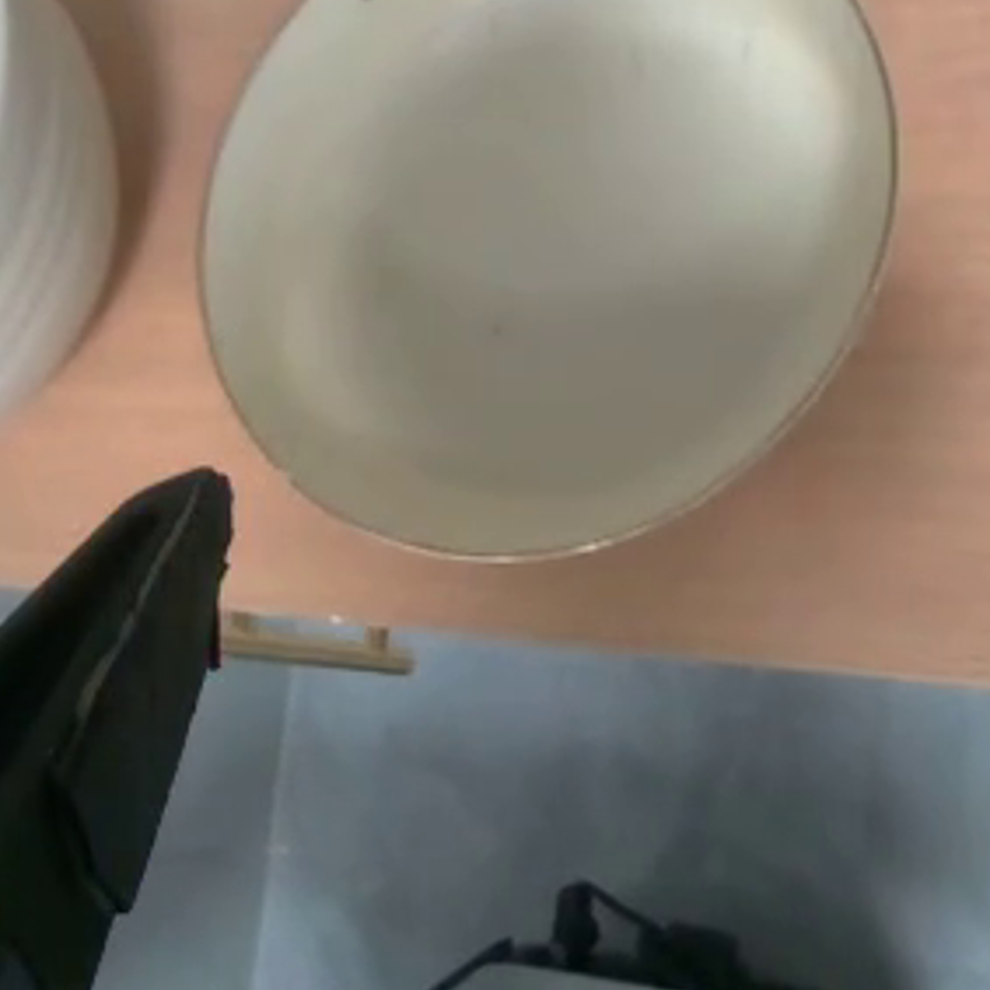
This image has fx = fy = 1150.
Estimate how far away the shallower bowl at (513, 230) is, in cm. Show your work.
Physical size ≈ 14.9 cm
Edges: (204, 230), (890, 230)
Size in pixels = 890 − 204 = 686 px
Distance = focal length × physical size / size in pixels = 1150 × 14.9 / 686 = 25.0 cm
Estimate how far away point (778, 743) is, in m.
0.98
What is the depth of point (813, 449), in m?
0.23
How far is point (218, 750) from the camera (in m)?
0.99
